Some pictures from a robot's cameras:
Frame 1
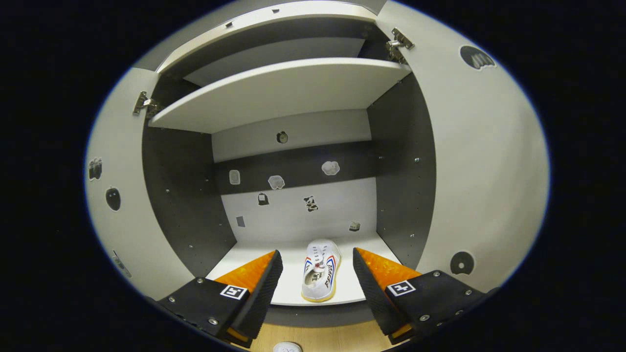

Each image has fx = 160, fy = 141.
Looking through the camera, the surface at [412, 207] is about 255 mm away.
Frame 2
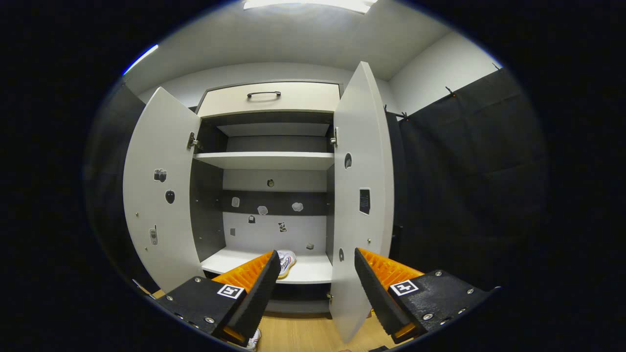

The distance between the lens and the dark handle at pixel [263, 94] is 451 mm.
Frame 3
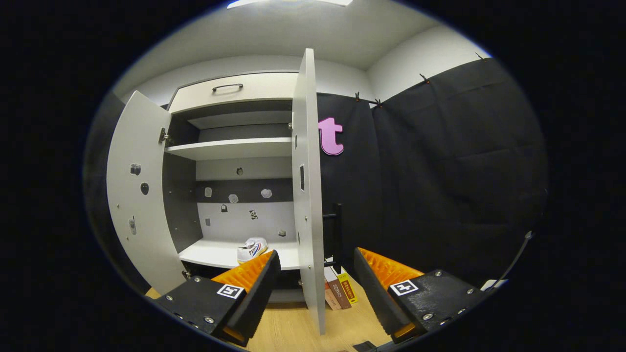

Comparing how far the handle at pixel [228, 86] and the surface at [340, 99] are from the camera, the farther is the surface at [340, 99].
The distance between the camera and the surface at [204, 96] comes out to 466 mm.
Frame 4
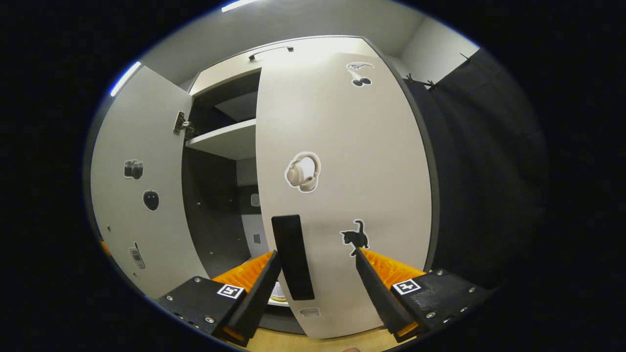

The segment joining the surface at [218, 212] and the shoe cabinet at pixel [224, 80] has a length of 414 mm.
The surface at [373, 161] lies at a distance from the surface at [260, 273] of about 190 mm.
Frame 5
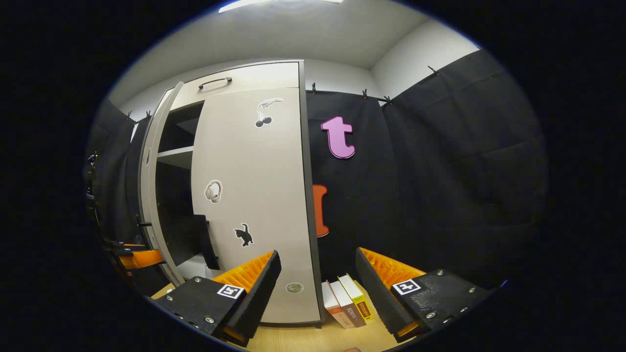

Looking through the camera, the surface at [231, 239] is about 266 mm away.
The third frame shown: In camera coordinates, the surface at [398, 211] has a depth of 913 mm.
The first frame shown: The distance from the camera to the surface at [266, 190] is 456 mm.
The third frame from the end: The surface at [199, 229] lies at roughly 684 mm from the camera.
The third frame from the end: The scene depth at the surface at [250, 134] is 773 mm.
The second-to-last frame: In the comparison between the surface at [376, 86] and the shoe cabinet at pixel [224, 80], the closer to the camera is the surface at [376, 86].
